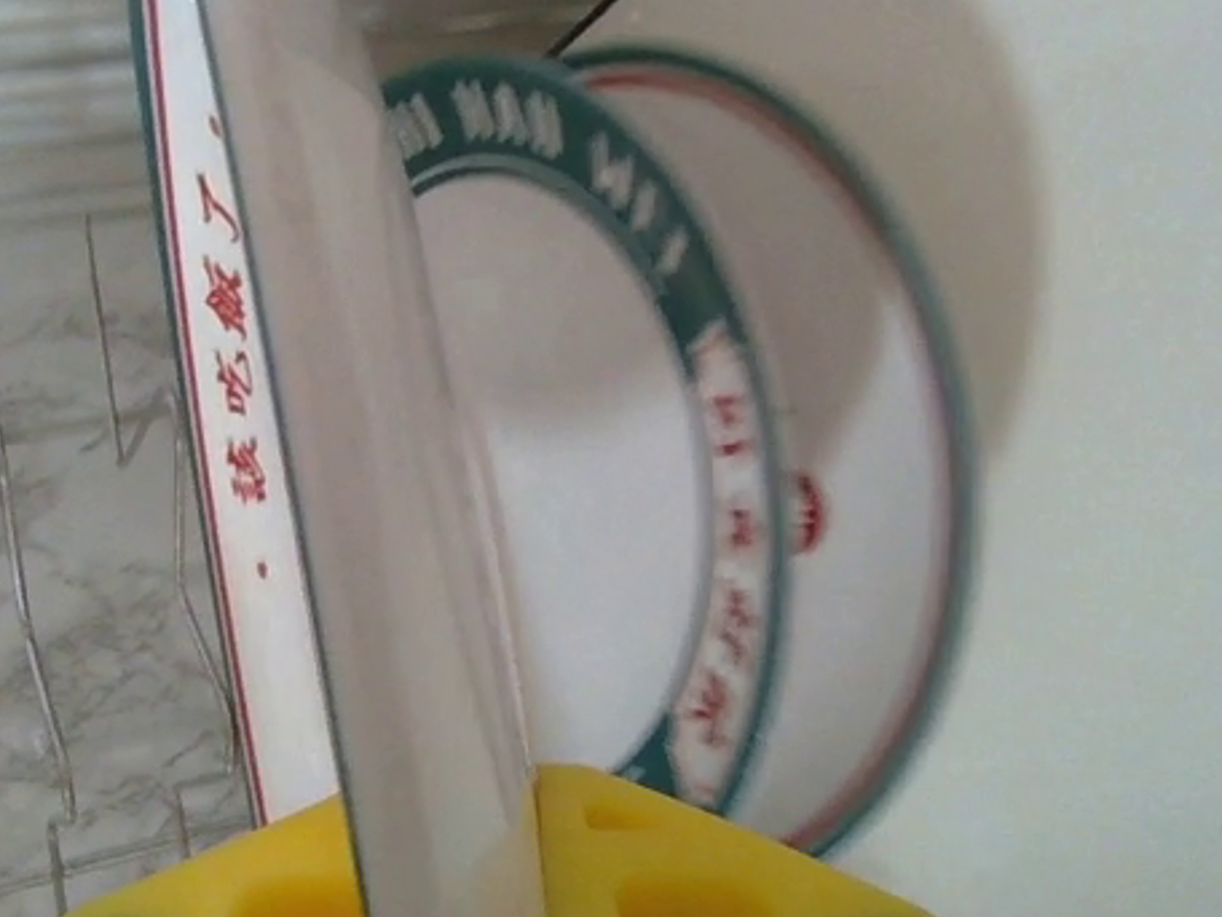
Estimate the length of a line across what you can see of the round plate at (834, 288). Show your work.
Physical size ≈ 12.8 cm
Opposite edges: (731, 72), (888, 784)
Size in the image = √((888 - 731)² + (784 - 72)²) = 729 px
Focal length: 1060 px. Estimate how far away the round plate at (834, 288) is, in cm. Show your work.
Distance = focal length · physical size / size in the image = 1060 · 12.8 / 729 = 18.6 cm
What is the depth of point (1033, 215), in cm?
18.0
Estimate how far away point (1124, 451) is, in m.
0.171
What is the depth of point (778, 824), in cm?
19.5
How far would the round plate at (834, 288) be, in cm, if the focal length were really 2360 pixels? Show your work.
Distance = focal length · physical size / size in the image = 2360 · 12.8 / 729 = 41.4 cm
